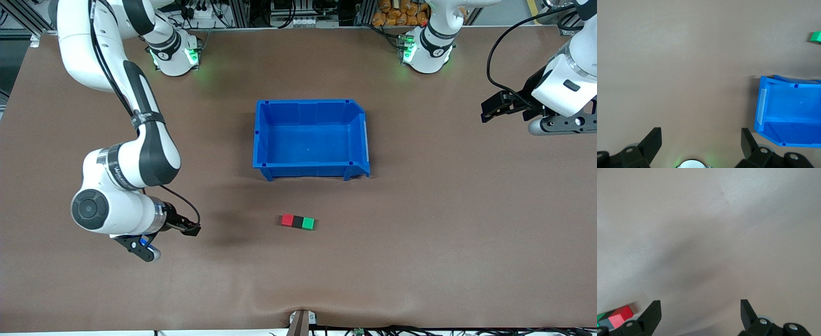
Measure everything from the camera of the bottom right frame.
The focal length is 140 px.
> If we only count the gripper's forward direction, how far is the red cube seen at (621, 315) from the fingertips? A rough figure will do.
17 centimetres
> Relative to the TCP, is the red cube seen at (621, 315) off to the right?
No
